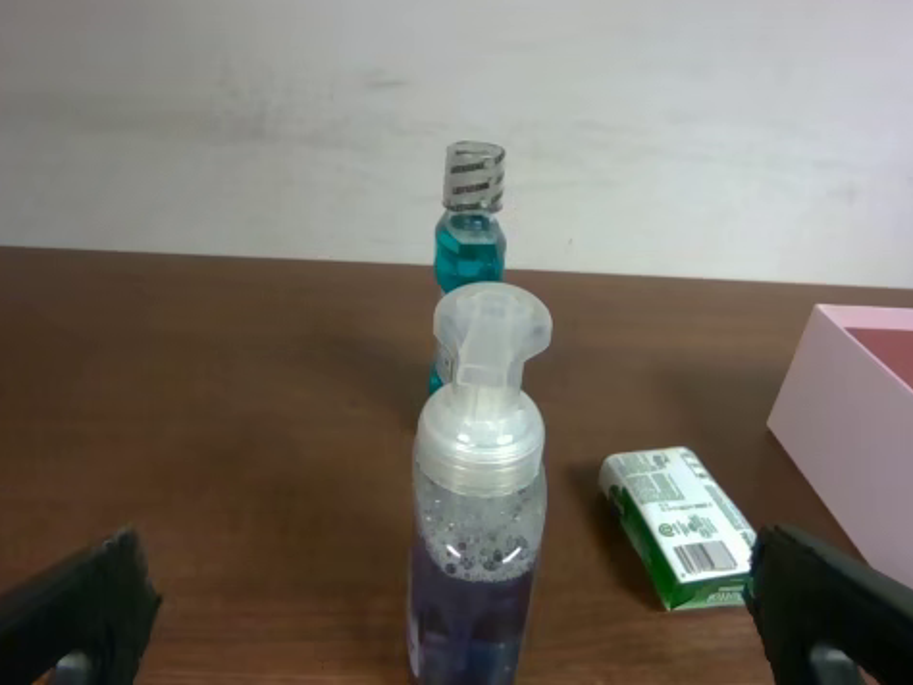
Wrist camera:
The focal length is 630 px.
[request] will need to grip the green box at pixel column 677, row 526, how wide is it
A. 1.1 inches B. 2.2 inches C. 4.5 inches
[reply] B.
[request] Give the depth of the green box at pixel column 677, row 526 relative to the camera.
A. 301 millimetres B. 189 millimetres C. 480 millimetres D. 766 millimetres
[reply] A.
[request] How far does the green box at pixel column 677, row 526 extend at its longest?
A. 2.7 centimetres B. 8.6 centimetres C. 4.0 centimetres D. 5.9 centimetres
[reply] B.
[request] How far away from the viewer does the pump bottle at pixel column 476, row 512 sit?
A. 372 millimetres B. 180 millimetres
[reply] B.
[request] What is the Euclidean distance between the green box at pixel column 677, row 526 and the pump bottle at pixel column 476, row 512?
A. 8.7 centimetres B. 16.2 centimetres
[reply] B.
